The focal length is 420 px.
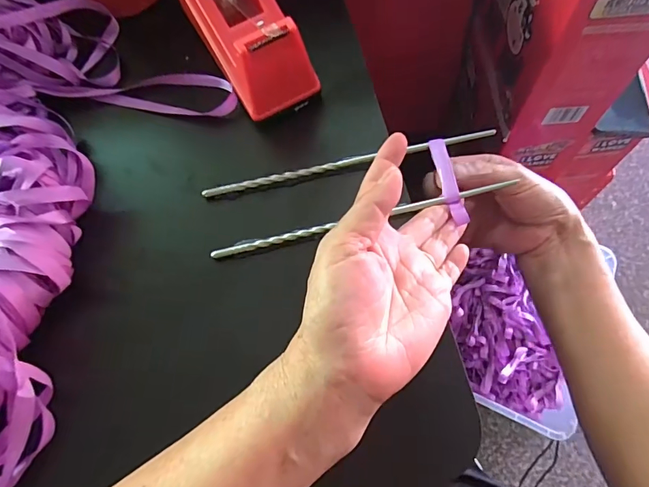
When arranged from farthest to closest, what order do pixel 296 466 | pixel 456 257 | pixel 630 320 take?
1. pixel 630 320
2. pixel 456 257
3. pixel 296 466

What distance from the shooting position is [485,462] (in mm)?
900

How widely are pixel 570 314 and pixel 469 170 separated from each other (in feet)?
0.451

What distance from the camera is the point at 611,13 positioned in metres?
0.342

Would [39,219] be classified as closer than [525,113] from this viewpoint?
Yes

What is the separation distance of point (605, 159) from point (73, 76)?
689mm

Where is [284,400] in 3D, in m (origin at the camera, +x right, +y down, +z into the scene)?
(-0.018, 0.074, 0.203)

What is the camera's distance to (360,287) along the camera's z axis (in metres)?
0.205

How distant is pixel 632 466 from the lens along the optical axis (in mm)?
280

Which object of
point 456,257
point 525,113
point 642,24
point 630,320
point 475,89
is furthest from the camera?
point 475,89

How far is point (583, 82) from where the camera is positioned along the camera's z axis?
0.422 meters

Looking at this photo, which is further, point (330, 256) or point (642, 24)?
point (642, 24)

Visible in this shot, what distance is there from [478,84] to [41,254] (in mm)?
570

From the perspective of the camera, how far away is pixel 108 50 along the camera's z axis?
39.8 cm

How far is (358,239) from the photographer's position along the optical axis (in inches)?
8.49

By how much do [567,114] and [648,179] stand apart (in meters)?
0.919

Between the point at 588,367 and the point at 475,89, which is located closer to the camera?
the point at 588,367

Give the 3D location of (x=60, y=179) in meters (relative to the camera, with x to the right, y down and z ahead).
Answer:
(-0.184, -0.045, 0.314)

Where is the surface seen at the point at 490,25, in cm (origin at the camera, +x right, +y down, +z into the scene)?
(21.6, -28.2, 53.3)

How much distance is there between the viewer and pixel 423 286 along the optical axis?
23.6 centimetres

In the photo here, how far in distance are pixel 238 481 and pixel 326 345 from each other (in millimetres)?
72

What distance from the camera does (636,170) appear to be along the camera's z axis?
1145 millimetres

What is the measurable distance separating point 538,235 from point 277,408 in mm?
243
